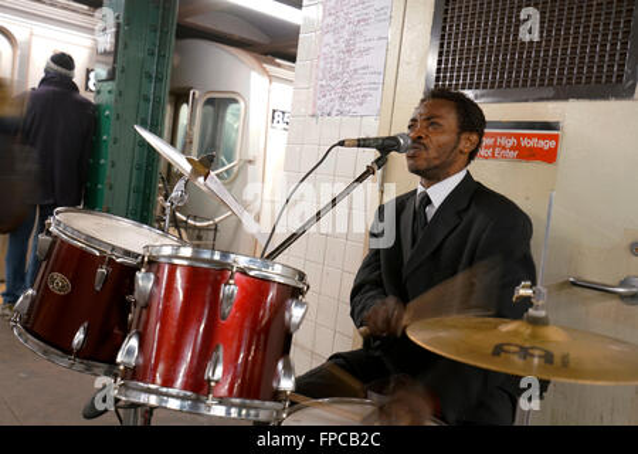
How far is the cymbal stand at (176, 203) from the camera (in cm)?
245.7
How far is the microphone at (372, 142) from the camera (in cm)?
193.9
